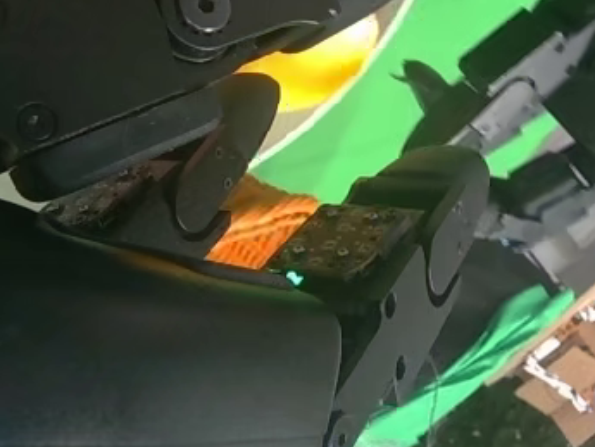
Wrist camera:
### Along the viewing direction, how far away is the spot at (323, 18)?
(a) 0.06 m
(b) 0.09 m
(b) 0.09 m

### 1.4 m — is the spot at (556, 401) closer than that to the camera?
(a) No
(b) Yes
(a) No

### How far does the camera sit from the spot at (494, 328)?
(a) 2.26 m
(b) 1.14 m
(c) 0.58 m
(d) 0.29 m
(b) 1.14 m

### What's the camera's distance to the spot at (233, 358)?
(a) 0.02 m
(b) 0.07 m
(c) 0.04 m
(b) 0.07 m

### Estimate the distance between the camera and the spot at (300, 12).
(a) 0.36 m
(b) 0.04 m
(c) 0.18 m
(d) 0.09 m
(d) 0.09 m

